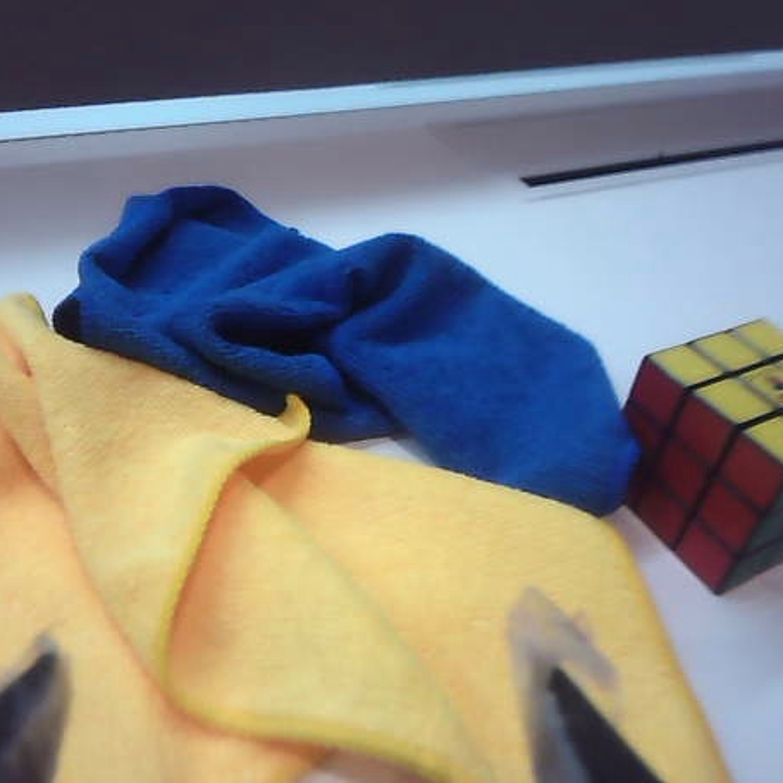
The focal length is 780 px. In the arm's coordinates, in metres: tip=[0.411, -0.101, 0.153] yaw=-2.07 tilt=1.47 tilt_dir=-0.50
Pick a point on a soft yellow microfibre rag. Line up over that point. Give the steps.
Soft yellow microfibre rag: at (200, 594)
Where the gripper would land: below the image
Gap right in the image ≈ -0.035 m
Gap up in the image ≈ 0.083 m
Image right, in the arm's axes = (cos(yaw), sin(yaw)) = (cos(-2.07), sin(-2.07)) = (-0.479, -0.878)
Image up, in the arm's axes = (-sin(yaw), cos(yaw)) = (0.878, -0.479)
Move = gap right × image right + gap up × image up = -0.035 × (-0.479, -0.878) + 0.083 × (0.878, -0.479) = (0.090, -0.009) m
Target = tip + move = (0.411, -0.101) + (0.090, -0.009) = (0.501, -0.110) m
Length of the move = √(0.090² + (-0.009)²) = 0.090 m
Lined up before moving (within 0.02 m)? 0.090 ≥ 0.02, so no
